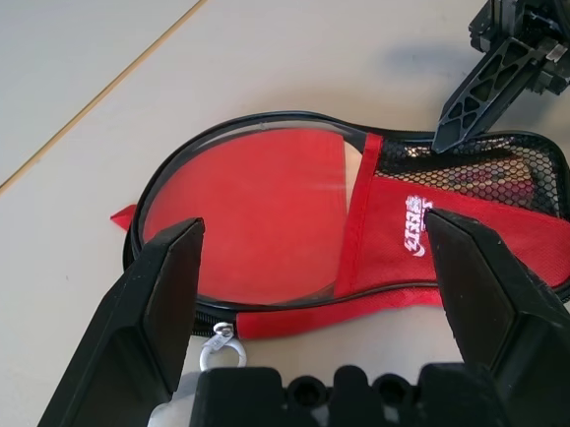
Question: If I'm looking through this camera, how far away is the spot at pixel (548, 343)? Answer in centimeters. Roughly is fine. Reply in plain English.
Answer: It's about 7 centimetres away.

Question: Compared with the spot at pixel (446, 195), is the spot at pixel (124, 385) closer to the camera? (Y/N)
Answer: Y

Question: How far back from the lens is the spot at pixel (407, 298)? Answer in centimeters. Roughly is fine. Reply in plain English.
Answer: It's 22 centimetres away.

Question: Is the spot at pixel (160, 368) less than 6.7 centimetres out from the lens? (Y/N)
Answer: N

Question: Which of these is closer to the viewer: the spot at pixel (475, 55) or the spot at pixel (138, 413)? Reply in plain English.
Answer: the spot at pixel (138, 413)

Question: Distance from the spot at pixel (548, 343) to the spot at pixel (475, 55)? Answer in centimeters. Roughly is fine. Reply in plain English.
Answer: approx 37 centimetres

